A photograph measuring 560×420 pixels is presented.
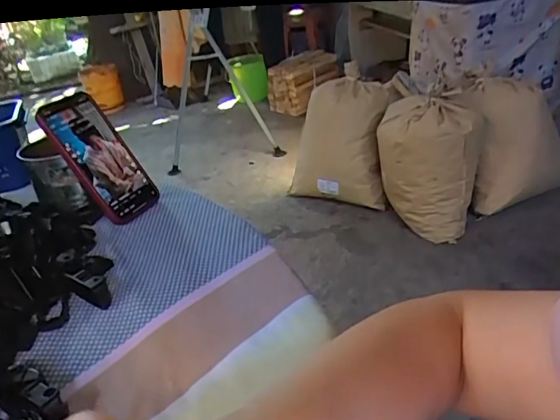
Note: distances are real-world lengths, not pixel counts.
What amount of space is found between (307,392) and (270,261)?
0.664 feet

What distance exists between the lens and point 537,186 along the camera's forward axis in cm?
204.9

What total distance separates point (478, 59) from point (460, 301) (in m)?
1.993

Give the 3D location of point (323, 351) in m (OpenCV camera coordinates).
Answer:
(0.029, 0.096, 0.325)

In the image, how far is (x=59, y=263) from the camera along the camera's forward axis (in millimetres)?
486

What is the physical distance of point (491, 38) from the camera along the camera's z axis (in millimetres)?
2074

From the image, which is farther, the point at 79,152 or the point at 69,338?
the point at 79,152

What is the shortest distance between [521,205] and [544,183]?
0.196m

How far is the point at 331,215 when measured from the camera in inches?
85.26

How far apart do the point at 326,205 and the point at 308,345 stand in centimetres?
189.2

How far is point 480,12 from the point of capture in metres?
2.019

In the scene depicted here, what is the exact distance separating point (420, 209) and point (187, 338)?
5.224ft

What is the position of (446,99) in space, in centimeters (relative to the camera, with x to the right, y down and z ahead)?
(59.9, -39.7, 173.5)

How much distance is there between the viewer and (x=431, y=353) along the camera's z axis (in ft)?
0.971

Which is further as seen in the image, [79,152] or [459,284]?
[459,284]

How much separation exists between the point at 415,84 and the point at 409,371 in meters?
1.999

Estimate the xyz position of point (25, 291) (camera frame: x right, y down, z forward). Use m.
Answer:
(-0.235, 0.075, 0.444)

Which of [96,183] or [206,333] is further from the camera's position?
[96,183]

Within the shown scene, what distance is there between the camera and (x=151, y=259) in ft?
1.668

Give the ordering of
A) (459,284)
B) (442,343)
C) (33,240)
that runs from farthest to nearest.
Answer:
(459,284)
(33,240)
(442,343)

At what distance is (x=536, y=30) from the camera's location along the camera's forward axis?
2119mm

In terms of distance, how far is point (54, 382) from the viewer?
37.3 centimetres

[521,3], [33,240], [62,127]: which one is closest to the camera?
[33,240]
